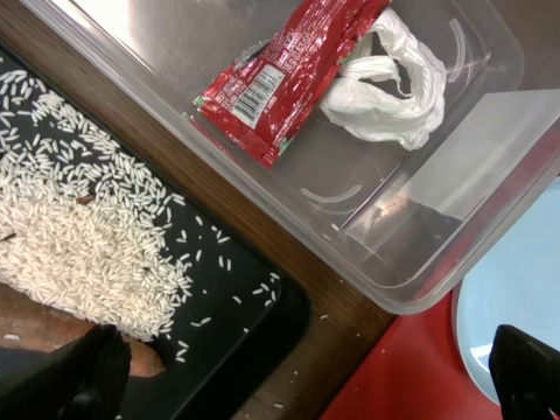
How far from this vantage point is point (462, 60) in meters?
0.238

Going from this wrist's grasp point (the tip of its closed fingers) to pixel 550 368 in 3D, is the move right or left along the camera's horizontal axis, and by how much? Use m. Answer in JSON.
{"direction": "right", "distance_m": 0.045}

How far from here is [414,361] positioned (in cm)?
27.1

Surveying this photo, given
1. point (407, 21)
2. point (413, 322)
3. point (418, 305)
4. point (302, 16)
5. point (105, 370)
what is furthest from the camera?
point (413, 322)

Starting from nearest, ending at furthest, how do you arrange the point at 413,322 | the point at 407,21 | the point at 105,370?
the point at 105,370, the point at 407,21, the point at 413,322

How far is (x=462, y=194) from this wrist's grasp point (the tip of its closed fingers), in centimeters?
11.9

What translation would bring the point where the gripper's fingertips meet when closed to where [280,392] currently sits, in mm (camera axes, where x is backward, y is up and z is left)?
(-165, -92, 6)

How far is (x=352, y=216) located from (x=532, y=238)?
14.8 cm

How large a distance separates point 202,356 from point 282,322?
5.5 centimetres

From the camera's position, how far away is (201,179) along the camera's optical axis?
230mm

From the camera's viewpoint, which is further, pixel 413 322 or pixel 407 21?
pixel 413 322

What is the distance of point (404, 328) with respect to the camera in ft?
0.872

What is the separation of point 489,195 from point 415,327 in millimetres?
142

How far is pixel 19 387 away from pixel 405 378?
0.265m

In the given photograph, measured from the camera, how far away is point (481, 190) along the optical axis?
16.5 cm

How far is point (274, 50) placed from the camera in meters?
0.196

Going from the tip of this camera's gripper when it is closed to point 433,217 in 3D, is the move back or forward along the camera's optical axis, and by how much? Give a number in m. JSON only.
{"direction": "forward", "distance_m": 0.083}

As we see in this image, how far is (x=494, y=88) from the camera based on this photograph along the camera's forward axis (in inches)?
9.54

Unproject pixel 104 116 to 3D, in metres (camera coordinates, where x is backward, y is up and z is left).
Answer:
(-0.217, 0.052, 0.097)

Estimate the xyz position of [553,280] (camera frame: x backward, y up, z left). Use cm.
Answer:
(-27.9, -5.6, -21.5)

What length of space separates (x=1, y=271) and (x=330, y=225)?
0.606 ft

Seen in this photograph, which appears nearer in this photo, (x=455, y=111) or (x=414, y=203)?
(x=414, y=203)

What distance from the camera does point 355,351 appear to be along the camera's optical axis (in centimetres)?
26.4

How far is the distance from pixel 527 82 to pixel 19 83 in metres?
0.312

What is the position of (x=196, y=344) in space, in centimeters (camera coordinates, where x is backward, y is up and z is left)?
(-24.4, -8.5, 5.2)

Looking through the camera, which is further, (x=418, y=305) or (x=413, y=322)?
(x=413, y=322)

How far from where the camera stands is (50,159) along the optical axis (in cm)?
21.5
